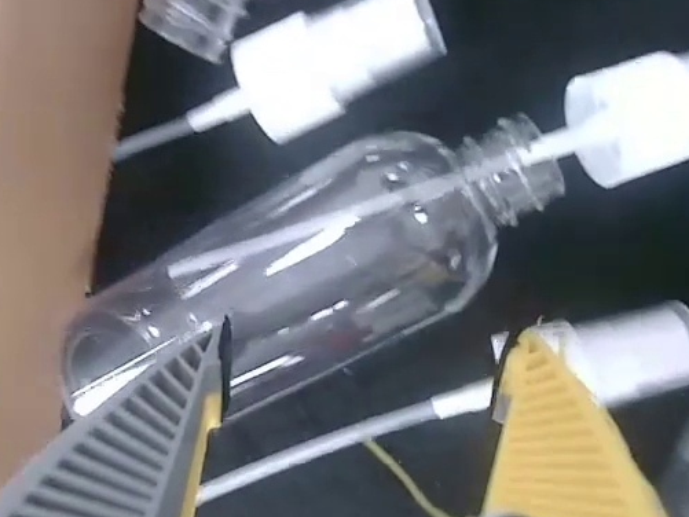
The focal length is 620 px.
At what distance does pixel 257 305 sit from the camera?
15.8 cm

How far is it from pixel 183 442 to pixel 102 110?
0.309ft

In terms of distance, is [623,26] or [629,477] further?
[623,26]

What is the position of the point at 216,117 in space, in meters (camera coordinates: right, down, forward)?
(-0.033, -0.036, 0.158)

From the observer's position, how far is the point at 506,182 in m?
0.148

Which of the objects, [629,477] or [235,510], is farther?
[235,510]

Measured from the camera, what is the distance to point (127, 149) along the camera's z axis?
0.555ft

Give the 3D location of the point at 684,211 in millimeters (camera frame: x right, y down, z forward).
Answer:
(79, -11, 153)

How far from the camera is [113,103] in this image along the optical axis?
0.160 m

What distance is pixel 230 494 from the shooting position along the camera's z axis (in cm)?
18.1

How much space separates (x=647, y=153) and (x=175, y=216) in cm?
11.6

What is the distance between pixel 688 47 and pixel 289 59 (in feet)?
0.295

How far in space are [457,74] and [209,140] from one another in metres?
0.066

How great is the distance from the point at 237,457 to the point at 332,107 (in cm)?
10.2

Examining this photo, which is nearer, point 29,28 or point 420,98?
point 29,28

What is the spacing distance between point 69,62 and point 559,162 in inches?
4.52

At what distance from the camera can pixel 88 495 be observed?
8.4 centimetres

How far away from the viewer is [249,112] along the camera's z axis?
0.537ft

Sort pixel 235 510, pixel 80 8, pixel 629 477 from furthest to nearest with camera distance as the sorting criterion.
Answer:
pixel 235 510 > pixel 80 8 > pixel 629 477

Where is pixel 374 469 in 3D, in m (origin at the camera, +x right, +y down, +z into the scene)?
(0.008, 0.058, 0.174)

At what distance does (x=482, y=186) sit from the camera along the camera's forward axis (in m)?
0.148

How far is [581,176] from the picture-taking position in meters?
0.155

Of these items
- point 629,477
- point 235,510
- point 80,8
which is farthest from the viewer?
point 235,510
